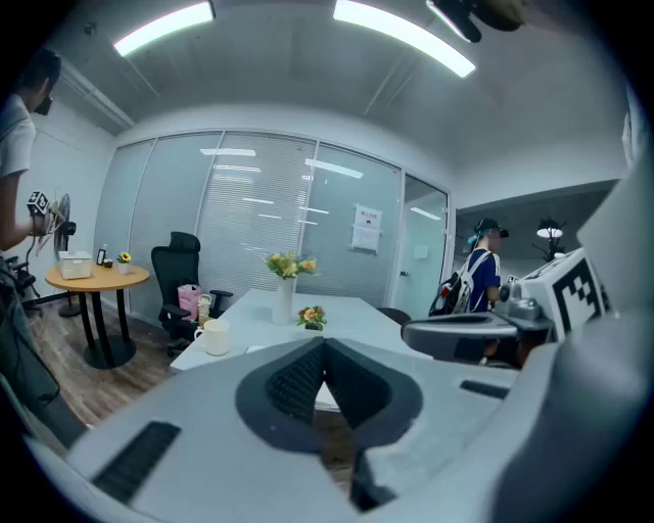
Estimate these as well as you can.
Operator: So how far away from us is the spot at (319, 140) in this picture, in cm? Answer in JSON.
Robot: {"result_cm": 145.9}
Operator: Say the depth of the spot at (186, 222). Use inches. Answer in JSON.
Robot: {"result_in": 47.9}
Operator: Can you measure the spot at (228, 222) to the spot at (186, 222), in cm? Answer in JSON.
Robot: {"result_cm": 47.3}
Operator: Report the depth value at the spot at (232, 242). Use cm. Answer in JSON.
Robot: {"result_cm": 134.7}
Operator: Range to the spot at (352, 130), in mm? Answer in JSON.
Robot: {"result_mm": 1569}
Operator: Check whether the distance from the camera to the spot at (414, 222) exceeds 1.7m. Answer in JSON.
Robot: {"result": true}
